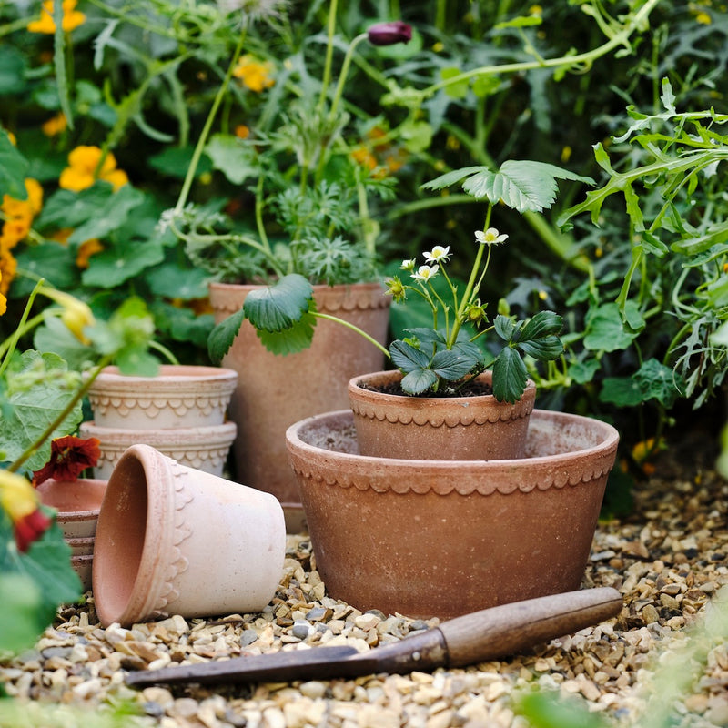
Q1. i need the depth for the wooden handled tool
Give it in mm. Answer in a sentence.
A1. The camera is 779 millimetres from the wooden handled tool.

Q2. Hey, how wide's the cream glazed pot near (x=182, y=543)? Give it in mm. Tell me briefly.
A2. 128 millimetres

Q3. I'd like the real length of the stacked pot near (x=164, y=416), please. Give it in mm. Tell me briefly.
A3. 114 millimetres or so.

